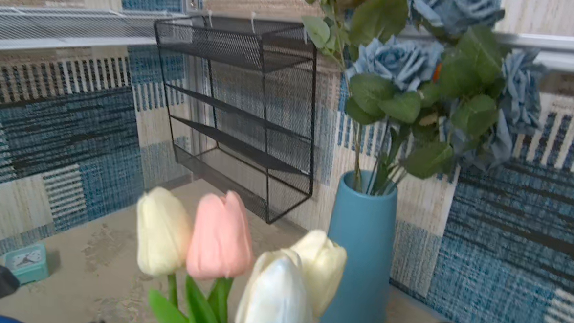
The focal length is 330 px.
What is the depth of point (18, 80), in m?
0.62
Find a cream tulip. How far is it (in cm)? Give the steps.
Location: (163, 217)
Edge pixels: (137, 232), (191, 231)
Size in the image = √((191 − 137)² + (232 − 231)²) = 54 px
Real size ≈ 2.8 cm
Distance = focal length × real size / size in the image = 330 × 2.8 / 54 = 17.1 cm
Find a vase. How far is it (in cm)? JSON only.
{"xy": [361, 229], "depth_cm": 40.0}
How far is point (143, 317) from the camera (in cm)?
49.6
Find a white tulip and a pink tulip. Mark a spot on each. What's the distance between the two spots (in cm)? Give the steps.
White tulip: pixel (273, 312), depth ≈ 13.5 cm
Pink tulip: pixel (221, 243), depth ≈ 16.7 cm
Difference in the image plane ≈ 3.2 cm
Depth difference = 16.7 − 13.5 = 3.2 cm
Distance = √(difference in the image plane² + depth difference²) = √(3.2² + 3.2²) = 4.5 cm
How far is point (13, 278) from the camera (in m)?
0.17
